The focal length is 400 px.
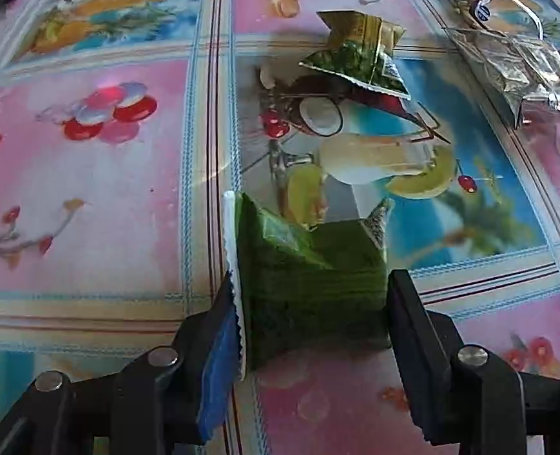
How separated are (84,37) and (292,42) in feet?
0.43

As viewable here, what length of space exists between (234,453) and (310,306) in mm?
53

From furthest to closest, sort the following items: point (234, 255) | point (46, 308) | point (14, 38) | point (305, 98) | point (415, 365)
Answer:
point (14, 38), point (305, 98), point (46, 308), point (234, 255), point (415, 365)

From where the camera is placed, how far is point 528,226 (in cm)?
14.9

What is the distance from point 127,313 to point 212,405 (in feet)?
0.21

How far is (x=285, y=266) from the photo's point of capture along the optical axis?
105mm

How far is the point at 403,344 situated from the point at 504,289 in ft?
0.23

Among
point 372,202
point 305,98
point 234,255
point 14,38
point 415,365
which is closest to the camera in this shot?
point 415,365

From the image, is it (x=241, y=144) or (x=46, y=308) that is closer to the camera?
(x=46, y=308)

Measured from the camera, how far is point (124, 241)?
14.0 centimetres

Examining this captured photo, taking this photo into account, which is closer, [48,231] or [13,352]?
[13,352]

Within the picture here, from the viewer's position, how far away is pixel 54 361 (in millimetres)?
116

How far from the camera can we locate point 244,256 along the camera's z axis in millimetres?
105

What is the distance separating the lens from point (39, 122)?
0.549 ft

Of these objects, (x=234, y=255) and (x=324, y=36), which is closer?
(x=234, y=255)

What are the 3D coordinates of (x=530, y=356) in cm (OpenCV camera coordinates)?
(9.1, 5.2, 12.1)

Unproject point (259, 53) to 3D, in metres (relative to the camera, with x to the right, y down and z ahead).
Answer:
(-0.012, -0.091, 0.194)

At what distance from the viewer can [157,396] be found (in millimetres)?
69

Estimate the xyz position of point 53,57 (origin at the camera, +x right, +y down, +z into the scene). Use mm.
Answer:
(-139, -96, 193)

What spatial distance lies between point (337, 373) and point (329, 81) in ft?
0.45

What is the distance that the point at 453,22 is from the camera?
0.746 ft

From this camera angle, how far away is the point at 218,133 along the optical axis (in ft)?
0.54

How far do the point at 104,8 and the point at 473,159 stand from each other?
0.809 ft
